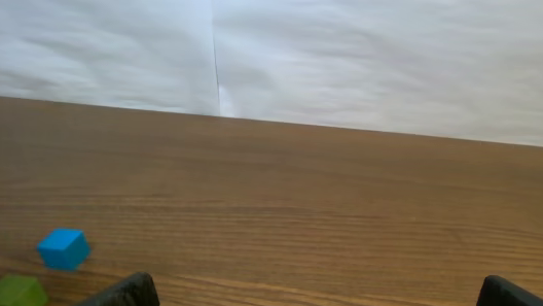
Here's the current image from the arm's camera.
Viewed upside down, would the green cube seen at [15, 300] look higher in the photo than the blue cube seen at [63, 247]? Yes
Suppose the planner flips the frame vertically. Which side, left or right, holds the blue cube seen at [63, 247]? Left
Which word, left or right, makes 'the green cube seen at [15, 300] is not to the ___ of the gripper' false from the camera's view? Left
For a grab at the centre of this view, which way would the grab be too far relative to the blue cube seen at [63, 247], left or right? Right
Taking the gripper as zero, is the green cube seen at [15, 300]'s sideways error toward the camera's left or right? Left
